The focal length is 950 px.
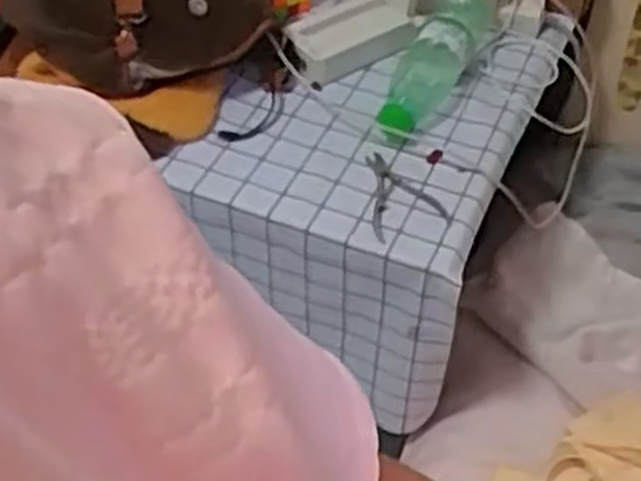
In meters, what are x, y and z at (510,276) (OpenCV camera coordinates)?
(0.215, 0.040, 1.064)

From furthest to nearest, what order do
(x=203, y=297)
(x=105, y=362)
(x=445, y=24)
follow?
1. (x=445, y=24)
2. (x=203, y=297)
3. (x=105, y=362)

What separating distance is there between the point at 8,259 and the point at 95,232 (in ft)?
0.10

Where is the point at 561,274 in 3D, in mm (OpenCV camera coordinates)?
(274, 39, 1066)

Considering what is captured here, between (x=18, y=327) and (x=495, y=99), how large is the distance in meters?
0.80

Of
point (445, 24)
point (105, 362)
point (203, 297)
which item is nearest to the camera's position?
point (105, 362)

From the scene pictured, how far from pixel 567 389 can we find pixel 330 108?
0.39 metres

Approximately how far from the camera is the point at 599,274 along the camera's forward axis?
3.539 ft

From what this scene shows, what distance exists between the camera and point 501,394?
1015 millimetres

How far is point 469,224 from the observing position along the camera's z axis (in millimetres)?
871

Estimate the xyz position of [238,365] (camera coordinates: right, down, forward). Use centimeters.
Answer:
(-2.1, 3.2, 25.1)

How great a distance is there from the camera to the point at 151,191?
24.4 centimetres

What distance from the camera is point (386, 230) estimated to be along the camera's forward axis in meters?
0.86

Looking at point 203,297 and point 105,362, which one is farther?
point 203,297

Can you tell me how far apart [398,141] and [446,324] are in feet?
0.59

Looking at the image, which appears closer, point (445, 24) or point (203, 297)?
point (203, 297)

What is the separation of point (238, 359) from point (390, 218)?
62.1 cm

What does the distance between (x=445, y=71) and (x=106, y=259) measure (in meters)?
0.77

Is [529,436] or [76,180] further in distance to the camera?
[529,436]

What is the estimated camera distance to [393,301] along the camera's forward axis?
34.30 inches

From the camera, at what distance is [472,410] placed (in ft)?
3.32

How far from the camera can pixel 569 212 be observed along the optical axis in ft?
3.75

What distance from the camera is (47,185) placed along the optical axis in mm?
230
